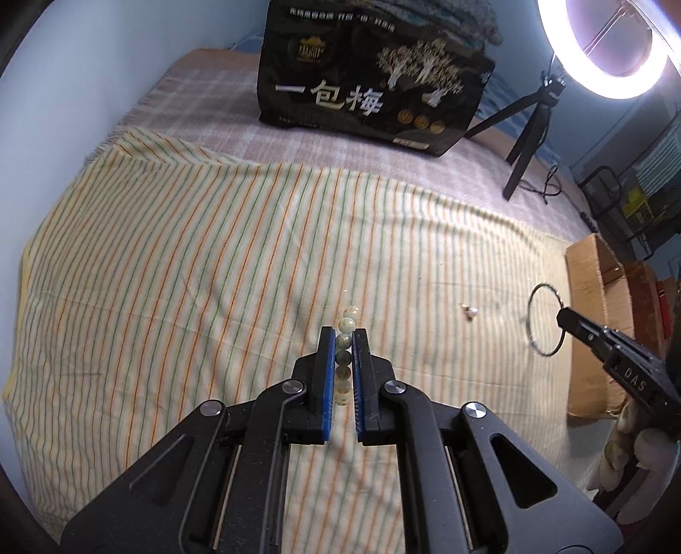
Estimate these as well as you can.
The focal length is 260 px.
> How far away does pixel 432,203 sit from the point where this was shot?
0.254 m
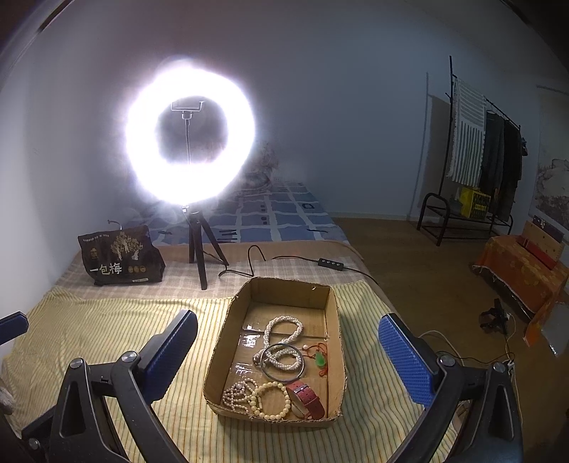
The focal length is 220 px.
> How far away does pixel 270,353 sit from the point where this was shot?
0.326 m
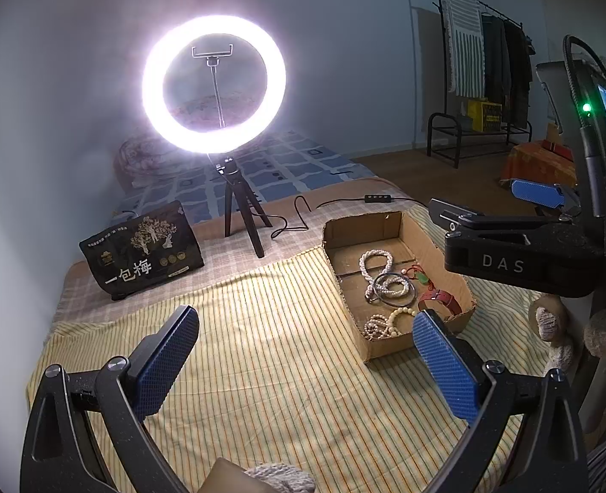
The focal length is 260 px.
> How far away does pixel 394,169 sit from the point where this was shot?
1.751 m
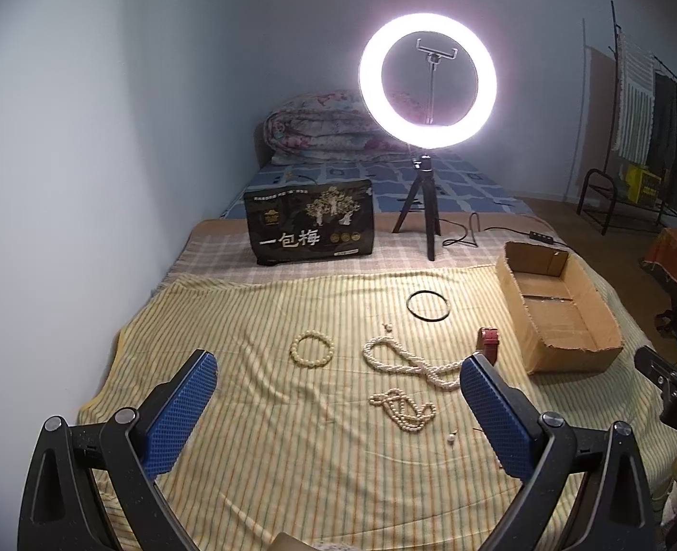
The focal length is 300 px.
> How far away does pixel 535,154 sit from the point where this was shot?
1.640 m
